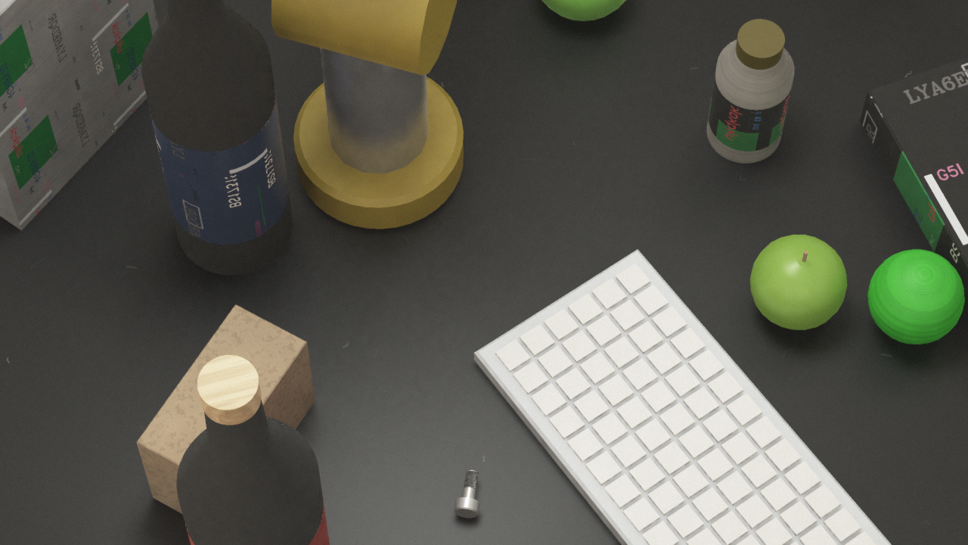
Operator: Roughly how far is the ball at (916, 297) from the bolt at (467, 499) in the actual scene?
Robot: around 0.30 m
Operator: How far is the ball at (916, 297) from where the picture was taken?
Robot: around 1.44 m
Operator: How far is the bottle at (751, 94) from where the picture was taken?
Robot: around 1.48 m
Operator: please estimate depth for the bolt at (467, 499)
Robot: around 1.42 m
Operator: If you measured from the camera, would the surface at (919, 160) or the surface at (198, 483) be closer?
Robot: the surface at (198, 483)
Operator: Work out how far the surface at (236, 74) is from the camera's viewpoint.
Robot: around 1.34 m
